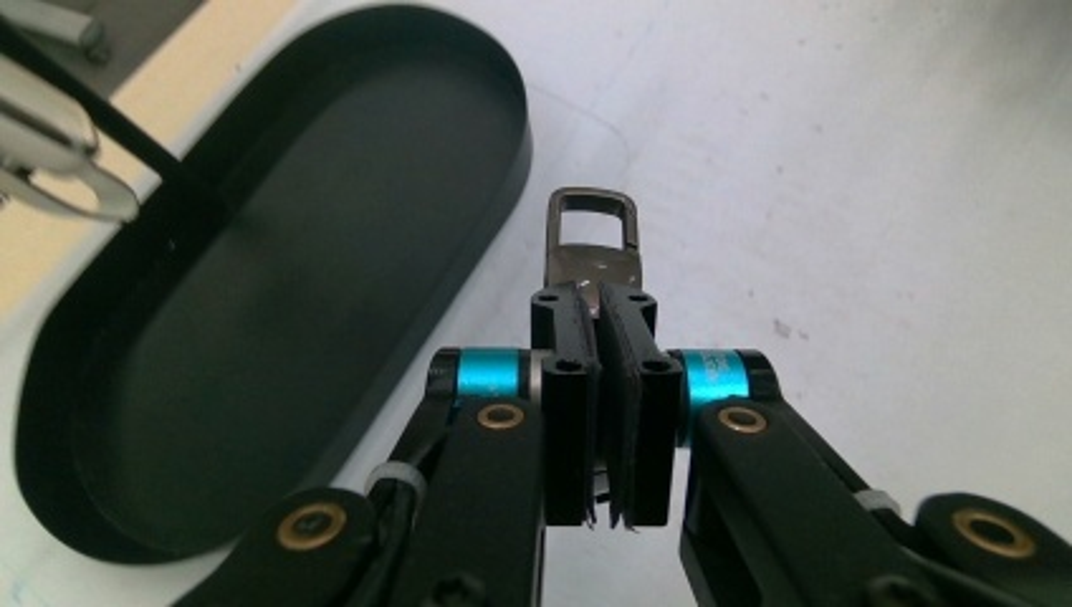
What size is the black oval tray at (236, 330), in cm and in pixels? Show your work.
Actual size: about 29.7 cm
Opposite edges: (71, 544), (480, 33)
Apparent size = sqrt((480 - 71)^2 + (544 - 33)^2) = 655 px
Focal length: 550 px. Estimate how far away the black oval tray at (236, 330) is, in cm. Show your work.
Distance from the camera = focal length * actual size / apparent size = 550 * 29.7 / 655 = 24.9 cm
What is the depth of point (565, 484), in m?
0.084
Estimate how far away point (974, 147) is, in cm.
26.8
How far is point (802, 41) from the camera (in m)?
0.298
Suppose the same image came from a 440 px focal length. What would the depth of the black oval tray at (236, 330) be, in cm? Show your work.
Distance from the camera = focal length * actual size / apparent size = 440 * 29.7 / 655 = 20.0 cm
